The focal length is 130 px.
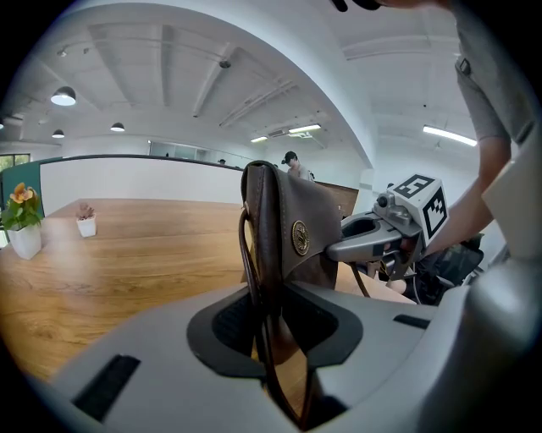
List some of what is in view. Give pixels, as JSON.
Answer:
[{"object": "backpack", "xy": [292, 227]}]

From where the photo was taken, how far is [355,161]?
3.539 m

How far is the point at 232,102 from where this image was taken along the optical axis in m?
3.402

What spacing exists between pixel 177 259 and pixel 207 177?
0.635 metres

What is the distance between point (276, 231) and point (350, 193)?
4606 millimetres

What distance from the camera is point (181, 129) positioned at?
418.0cm

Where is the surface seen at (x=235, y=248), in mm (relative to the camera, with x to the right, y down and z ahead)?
(-94, 87, 333)

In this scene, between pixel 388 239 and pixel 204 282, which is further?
pixel 204 282

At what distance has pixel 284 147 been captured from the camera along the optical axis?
16.407 feet

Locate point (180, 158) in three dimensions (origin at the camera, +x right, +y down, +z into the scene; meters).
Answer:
(-0.508, -0.326, 0.601)

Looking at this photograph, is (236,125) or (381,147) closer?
(381,147)

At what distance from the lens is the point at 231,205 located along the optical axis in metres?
0.808

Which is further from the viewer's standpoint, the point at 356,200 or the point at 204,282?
the point at 356,200

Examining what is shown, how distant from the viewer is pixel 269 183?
0.324 ft

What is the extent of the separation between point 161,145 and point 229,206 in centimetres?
651.3

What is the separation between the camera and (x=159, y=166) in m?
0.543

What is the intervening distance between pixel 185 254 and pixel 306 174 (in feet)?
7.956

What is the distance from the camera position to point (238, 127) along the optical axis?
17.148 ft
